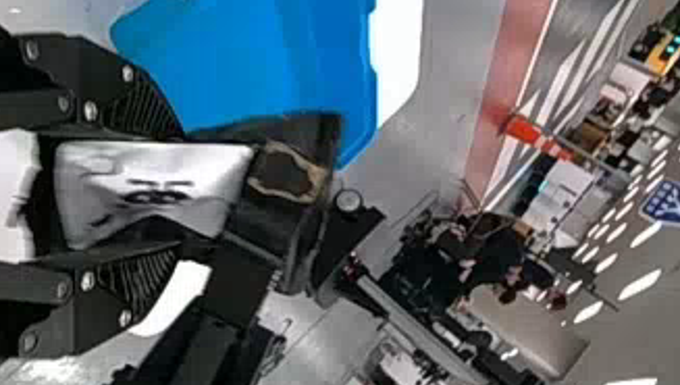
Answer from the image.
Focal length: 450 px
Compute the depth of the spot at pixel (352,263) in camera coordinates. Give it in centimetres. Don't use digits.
Two hundred fifty-four centimetres.
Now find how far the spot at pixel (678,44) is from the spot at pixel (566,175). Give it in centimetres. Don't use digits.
Two hundred seventy-eight centimetres.
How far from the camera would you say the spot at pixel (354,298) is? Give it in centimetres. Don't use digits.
Two hundred fifty-six centimetres.
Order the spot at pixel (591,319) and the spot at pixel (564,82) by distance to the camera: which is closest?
The spot at pixel (564,82).
